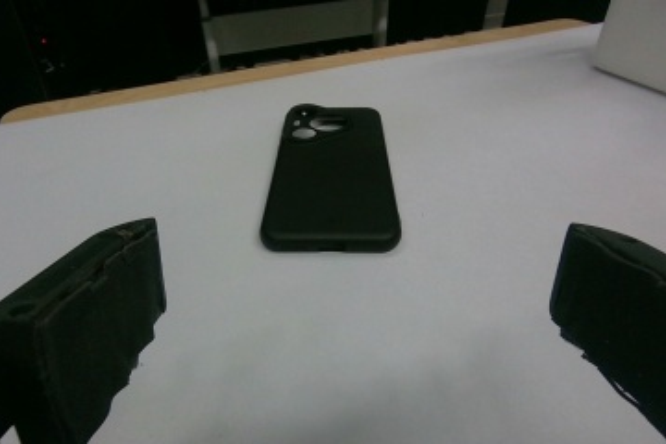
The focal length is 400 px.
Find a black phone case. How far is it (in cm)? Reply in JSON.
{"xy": [332, 180], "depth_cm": 25.5}
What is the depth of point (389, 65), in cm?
43.5
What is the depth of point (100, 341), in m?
0.069
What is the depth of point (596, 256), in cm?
7.9
